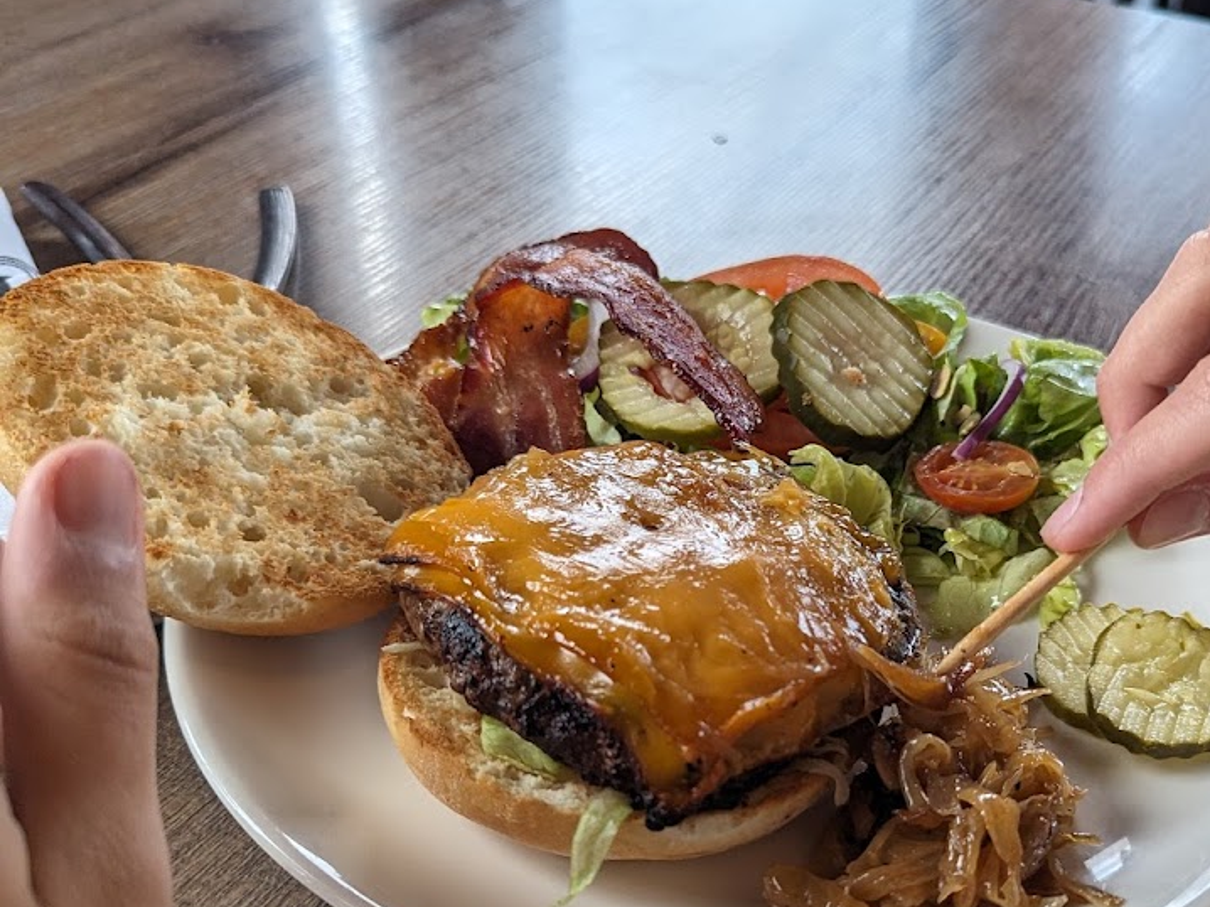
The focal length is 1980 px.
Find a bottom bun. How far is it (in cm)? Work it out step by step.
Location: (545, 798)
Endpoints: (386, 722), (776, 831)
Apparent span = sqrt((776 - 386)^2 + (831 - 722)^2) = 405 px
Physical span: about 8.7 cm
Depth = focal length * physical span / apparent span = 1980 * 8.7 / 405 = 42.5 cm
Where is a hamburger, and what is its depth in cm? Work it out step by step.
Location: (639, 646)
Endpoints: (381, 663), (919, 626)
Apparent span = sqrt((919 - 381)^2 + (663 - 626)^2) = 539 px
Physical span: about 11.7 cm
Depth = focal length * physical span / apparent span = 1980 * 11.7 / 539 = 43.0 cm
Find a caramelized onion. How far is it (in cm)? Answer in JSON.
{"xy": [939, 833], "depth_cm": 42.3}
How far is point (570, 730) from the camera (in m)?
0.416
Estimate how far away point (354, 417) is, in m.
0.511
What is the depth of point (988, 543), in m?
0.545
